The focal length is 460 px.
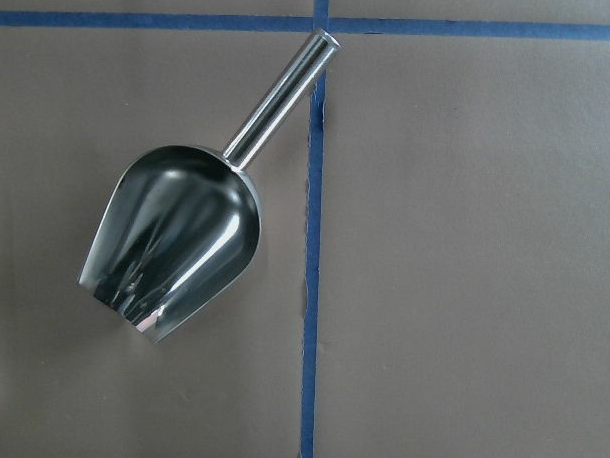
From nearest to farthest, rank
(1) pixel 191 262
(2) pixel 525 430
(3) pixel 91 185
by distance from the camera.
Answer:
1. (1) pixel 191 262
2. (3) pixel 91 185
3. (2) pixel 525 430

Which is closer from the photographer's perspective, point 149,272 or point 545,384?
point 149,272

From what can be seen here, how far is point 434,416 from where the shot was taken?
35.1 centimetres

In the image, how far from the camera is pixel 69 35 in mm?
316

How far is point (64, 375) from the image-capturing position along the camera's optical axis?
13.81 inches

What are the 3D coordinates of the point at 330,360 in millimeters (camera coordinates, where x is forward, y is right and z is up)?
(346, 19, -99)

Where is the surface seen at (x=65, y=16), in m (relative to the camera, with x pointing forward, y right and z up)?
(0.314, -0.164, 0.146)

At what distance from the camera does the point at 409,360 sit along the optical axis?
345 millimetres

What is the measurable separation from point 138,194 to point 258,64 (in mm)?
120

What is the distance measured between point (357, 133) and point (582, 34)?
166 millimetres

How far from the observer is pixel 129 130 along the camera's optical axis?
12.78 inches

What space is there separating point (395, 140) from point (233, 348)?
193 millimetres

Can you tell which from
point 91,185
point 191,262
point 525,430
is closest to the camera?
point 191,262

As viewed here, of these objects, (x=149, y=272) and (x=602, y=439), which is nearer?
(x=149, y=272)

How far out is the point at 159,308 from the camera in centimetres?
32.3

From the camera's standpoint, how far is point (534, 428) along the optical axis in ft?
1.15

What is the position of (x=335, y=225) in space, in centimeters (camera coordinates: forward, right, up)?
(33.2, 2.2, 0.3)

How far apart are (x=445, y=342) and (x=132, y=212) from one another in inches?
9.46

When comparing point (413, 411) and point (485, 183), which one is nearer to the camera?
point (485, 183)

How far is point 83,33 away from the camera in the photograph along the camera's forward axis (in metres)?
0.32

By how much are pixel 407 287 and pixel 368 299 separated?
1.17 inches

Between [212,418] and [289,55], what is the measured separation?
0.898 ft

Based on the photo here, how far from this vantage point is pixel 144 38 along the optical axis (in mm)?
315
